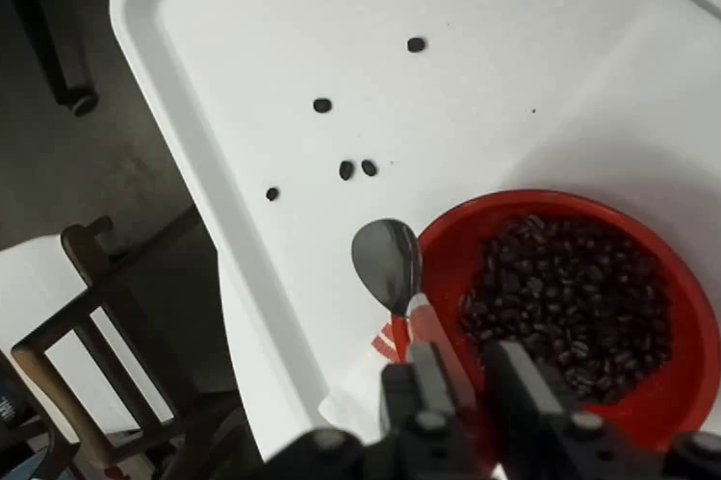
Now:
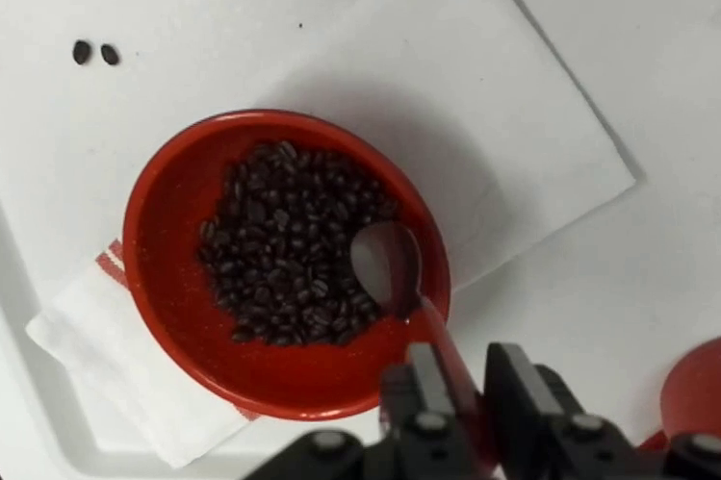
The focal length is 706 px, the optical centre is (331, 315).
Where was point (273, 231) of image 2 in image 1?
[529, 298]
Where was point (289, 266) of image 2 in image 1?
[547, 330]
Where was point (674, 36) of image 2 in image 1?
out of view
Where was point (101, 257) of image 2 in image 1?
[376, 340]
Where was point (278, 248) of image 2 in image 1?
[535, 313]
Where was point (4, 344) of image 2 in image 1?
[300, 424]
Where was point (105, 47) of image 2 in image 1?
[365, 162]
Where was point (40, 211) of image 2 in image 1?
[322, 306]
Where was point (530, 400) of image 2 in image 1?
on the gripper
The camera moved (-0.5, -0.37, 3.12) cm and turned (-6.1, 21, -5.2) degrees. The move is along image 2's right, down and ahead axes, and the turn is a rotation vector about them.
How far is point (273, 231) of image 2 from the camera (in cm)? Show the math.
In image 1: (529, 298)
Lens distortion: small
Corrected for the turn = (529, 298) rotated by (6.1, -21, 5.2) degrees = (270, 229)
Disparity in x = 270 - 273 = -3 px, too small to triangulate
Depth by eye: about 36.9 cm
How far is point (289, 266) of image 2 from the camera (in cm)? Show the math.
In image 1: (547, 330)
Lens distortion: small
Corrected for the turn = (547, 330) rotated by (6.1, -21, 5.2) degrees = (283, 262)
Disparity in x = 283 - 289 = -6 px, too small to triangulate
Depth by eye: about 37.3 cm
